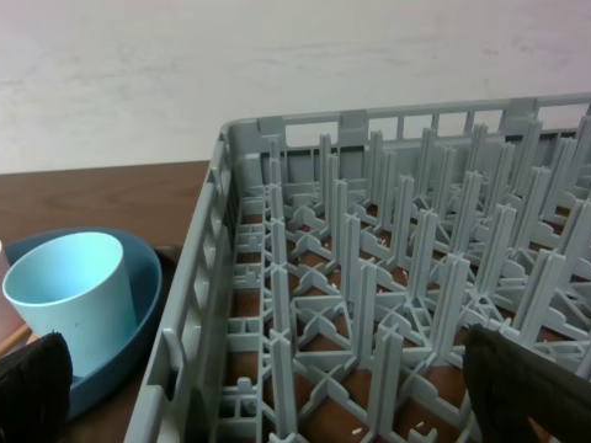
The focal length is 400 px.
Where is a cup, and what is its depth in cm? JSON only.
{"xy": [69, 266], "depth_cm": 29.4}
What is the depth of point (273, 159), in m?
0.451
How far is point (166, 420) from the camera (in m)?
0.170
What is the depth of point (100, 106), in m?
0.582
